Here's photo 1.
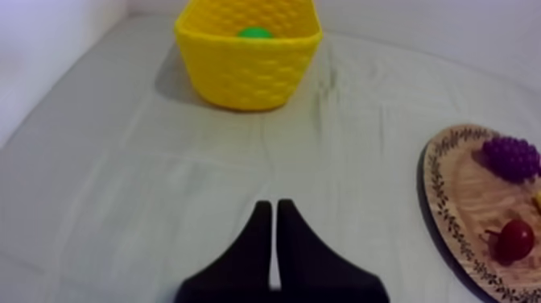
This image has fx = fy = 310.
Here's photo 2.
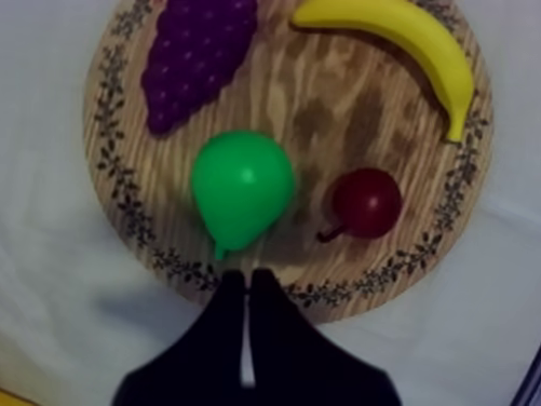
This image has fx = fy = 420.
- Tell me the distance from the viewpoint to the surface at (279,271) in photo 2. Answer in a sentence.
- The surface at (279,271) in photo 2 sits 13 inches from the camera.
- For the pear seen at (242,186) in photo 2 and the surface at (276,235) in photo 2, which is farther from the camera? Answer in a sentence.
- Of the pear seen at (242,186) in photo 2 and the surface at (276,235) in photo 2, the camera is farther from the surface at (276,235) in photo 2.
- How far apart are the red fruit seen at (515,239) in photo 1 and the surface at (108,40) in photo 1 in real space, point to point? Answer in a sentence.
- The segment joining the red fruit seen at (515,239) in photo 1 and the surface at (108,40) in photo 1 has a length of 31 inches.
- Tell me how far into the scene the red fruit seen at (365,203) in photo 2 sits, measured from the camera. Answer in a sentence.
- Measured from the camera, the red fruit seen at (365,203) in photo 2 is 11 inches away.
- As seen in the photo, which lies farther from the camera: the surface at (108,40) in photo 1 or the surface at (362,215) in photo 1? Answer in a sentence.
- Of the surface at (108,40) in photo 1 and the surface at (362,215) in photo 1, the one sitting further away is the surface at (108,40) in photo 1.
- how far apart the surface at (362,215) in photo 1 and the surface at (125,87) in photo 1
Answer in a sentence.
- Between the surface at (362,215) in photo 1 and the surface at (125,87) in photo 1, the distance is 16 inches.
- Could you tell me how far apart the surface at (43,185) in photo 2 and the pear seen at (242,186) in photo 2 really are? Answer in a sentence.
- In the real scene, the surface at (43,185) in photo 2 and the pear seen at (242,186) in photo 2 are separated by 7 inches, point to point.
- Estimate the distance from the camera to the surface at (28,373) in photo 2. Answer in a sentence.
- The surface at (28,373) in photo 2 sits 14 inches from the camera.
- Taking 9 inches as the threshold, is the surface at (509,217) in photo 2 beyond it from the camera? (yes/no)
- Yes
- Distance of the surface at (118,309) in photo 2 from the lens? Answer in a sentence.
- The z-distance from the camera to the surface at (118,309) in photo 2 is 13 inches.
